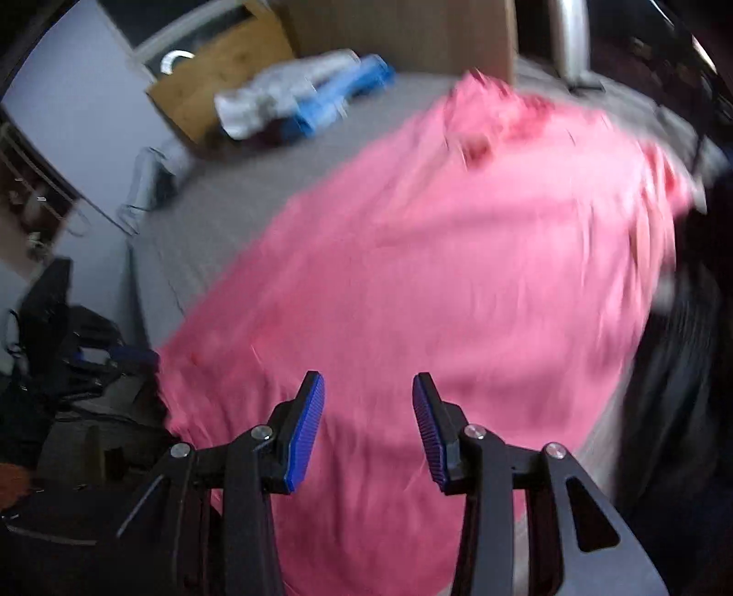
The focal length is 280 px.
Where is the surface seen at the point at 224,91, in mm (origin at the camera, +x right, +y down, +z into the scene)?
(-368, -558, 499)

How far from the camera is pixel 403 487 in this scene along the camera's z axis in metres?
0.185

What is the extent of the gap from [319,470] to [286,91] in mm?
509

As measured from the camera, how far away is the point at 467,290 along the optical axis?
24.0 cm

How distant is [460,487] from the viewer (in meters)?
0.065

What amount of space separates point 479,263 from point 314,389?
20.1cm

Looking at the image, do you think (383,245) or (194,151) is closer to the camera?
(383,245)

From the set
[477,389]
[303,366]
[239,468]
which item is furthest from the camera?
[303,366]

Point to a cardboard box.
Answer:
(220, 74)

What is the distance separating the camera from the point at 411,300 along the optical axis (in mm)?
257

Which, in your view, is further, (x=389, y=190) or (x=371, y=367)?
(x=389, y=190)

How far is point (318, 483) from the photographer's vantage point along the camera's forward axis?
0.206m

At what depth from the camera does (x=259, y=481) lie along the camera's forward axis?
61 mm

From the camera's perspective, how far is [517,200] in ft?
0.850

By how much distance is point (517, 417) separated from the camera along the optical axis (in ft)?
0.588

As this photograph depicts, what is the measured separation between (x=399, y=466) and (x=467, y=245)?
21.1 cm

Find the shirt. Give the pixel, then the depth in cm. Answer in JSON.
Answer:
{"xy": [435, 284], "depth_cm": 25.5}

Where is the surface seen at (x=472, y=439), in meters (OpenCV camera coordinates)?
(0.032, 0.041, 0.075)

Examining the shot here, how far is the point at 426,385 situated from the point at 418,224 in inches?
8.78
